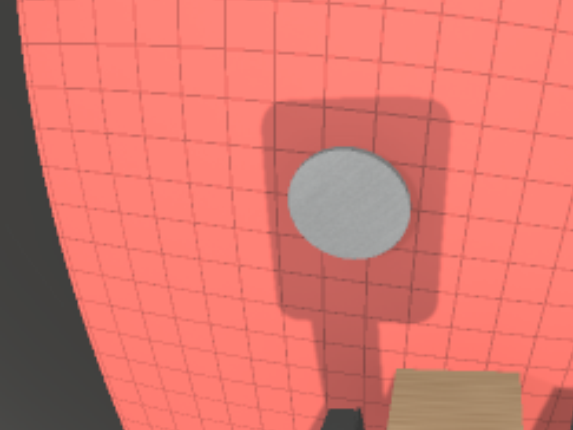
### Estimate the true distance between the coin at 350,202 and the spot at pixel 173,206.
Approximately 3.9 centimetres

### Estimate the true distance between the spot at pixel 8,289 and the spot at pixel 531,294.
Approximately 13.8 centimetres

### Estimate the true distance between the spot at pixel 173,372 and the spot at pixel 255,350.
Approximately 2.8 centimetres

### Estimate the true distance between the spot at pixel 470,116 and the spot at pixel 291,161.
Approximately 3.4 centimetres

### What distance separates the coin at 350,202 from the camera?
Approximately 11.0 centimetres

